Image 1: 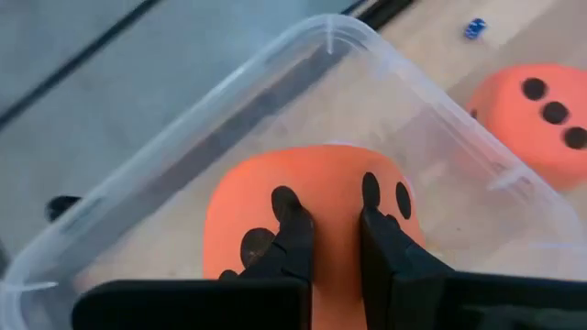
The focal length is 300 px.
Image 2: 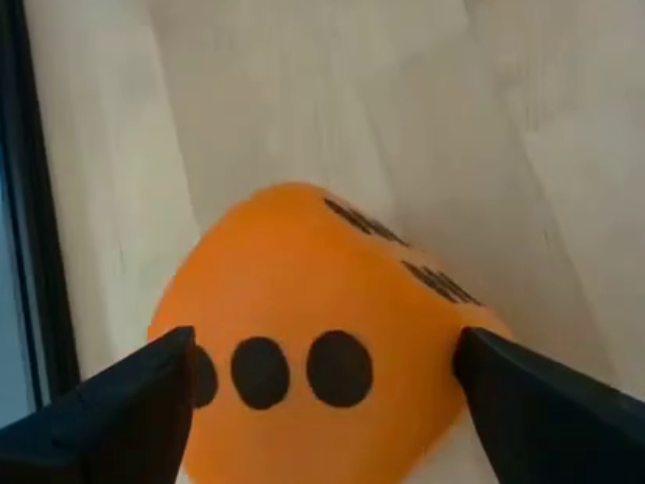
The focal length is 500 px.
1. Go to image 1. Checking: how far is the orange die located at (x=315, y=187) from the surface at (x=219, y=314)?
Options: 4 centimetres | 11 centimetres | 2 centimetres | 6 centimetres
6 centimetres
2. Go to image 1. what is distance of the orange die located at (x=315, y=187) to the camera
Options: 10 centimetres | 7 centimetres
10 centimetres
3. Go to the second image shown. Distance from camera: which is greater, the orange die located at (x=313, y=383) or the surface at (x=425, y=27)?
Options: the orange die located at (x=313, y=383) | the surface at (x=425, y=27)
the surface at (x=425, y=27)
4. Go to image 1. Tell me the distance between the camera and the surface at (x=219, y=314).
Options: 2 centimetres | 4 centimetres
4 centimetres
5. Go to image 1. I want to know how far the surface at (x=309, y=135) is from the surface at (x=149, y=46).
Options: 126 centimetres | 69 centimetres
126 centimetres
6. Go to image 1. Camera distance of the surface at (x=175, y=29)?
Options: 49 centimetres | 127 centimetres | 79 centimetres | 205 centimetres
127 centimetres
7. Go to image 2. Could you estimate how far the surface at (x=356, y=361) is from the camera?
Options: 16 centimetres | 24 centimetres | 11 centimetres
11 centimetres
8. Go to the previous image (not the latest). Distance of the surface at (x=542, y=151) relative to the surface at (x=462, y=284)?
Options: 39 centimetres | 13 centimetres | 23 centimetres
23 centimetres
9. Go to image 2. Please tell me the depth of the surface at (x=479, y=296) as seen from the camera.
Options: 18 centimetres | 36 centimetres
18 centimetres
